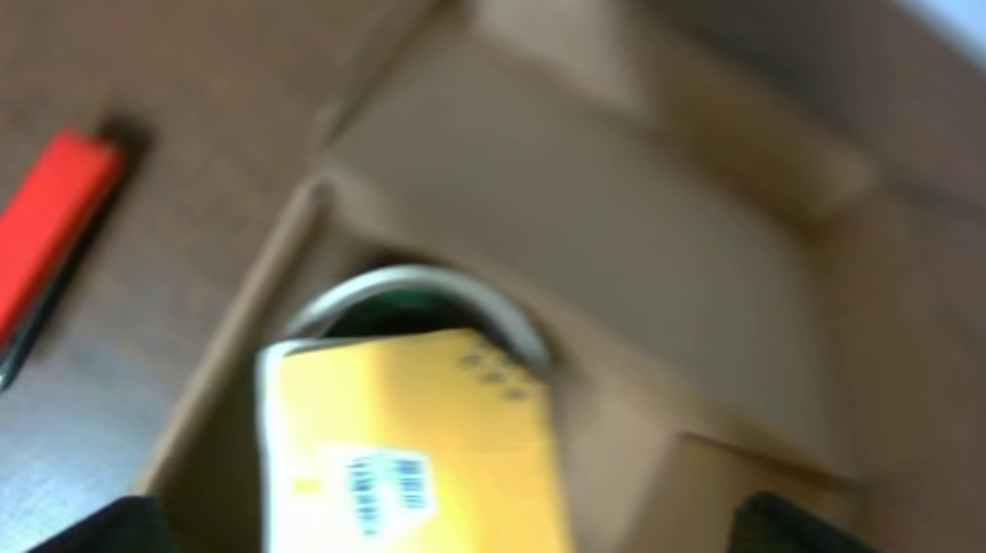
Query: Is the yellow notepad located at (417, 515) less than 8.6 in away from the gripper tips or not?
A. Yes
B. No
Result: A.
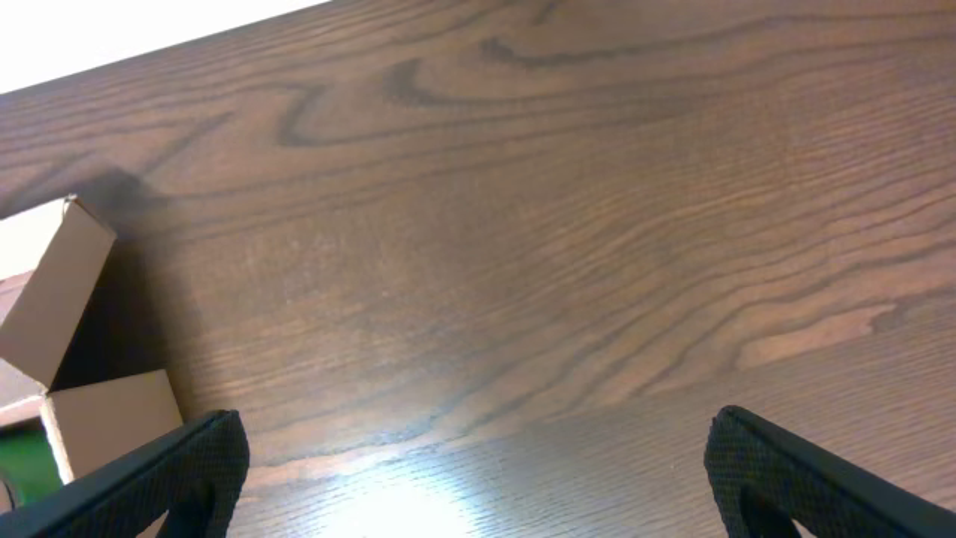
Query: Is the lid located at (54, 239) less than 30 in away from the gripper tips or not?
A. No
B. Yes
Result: B.
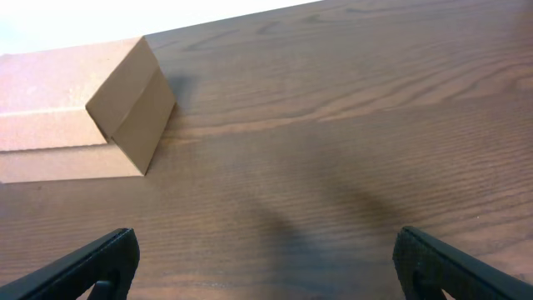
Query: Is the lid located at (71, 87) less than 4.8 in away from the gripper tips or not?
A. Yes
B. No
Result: B.
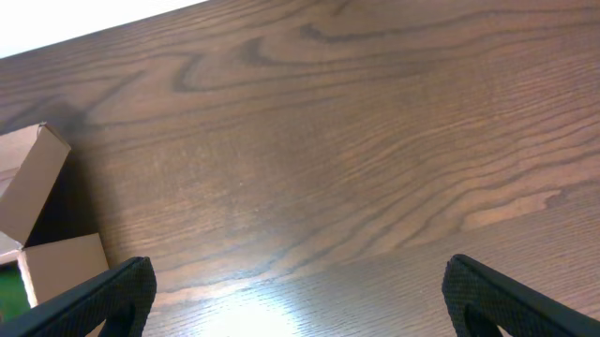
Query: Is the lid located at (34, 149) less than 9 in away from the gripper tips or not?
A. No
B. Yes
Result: A.
